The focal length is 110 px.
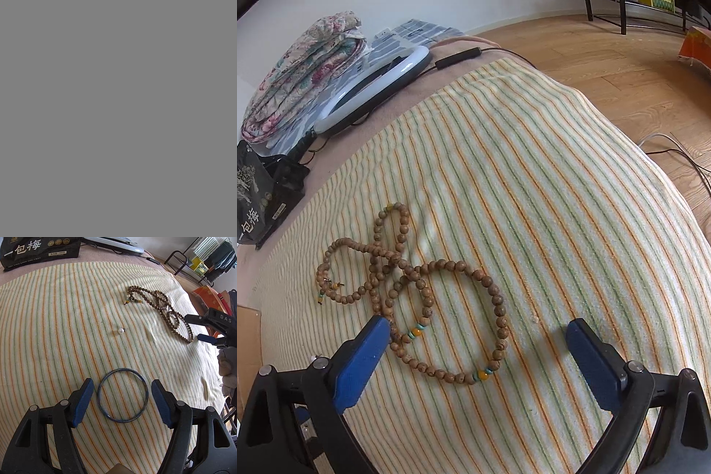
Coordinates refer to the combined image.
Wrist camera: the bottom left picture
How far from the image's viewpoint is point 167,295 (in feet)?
0.797

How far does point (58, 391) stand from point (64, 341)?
0.201 ft

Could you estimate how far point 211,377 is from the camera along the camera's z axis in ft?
0.726

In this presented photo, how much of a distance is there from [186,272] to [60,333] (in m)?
2.631

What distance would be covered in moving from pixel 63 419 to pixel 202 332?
0.370 m

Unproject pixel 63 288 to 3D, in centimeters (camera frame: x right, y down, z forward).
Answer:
(-9.4, -11.0, 14.7)

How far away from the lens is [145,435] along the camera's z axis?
12.6 centimetres

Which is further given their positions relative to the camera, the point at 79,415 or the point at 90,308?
the point at 90,308

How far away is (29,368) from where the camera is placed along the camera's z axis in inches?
4.05

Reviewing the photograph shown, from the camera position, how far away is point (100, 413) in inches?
4.68

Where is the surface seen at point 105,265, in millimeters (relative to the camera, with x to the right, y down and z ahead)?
(-32, -211, 202)

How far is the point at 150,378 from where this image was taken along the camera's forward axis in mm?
157

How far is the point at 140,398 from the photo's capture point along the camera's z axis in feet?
0.464

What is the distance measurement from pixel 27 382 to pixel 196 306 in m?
1.592

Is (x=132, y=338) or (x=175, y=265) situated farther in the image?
(x=175, y=265)

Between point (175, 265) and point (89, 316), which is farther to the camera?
point (175, 265)

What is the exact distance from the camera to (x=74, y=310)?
14.4 cm

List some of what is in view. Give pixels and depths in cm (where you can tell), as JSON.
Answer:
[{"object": "black snack bag", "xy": [39, 252]}, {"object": "thin blue bangle", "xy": [99, 397]}, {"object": "small white pearl", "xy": [120, 331], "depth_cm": 15.5}, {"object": "white ring light", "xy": [121, 244]}, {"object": "striped towel", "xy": [48, 327], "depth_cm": 12.4}]
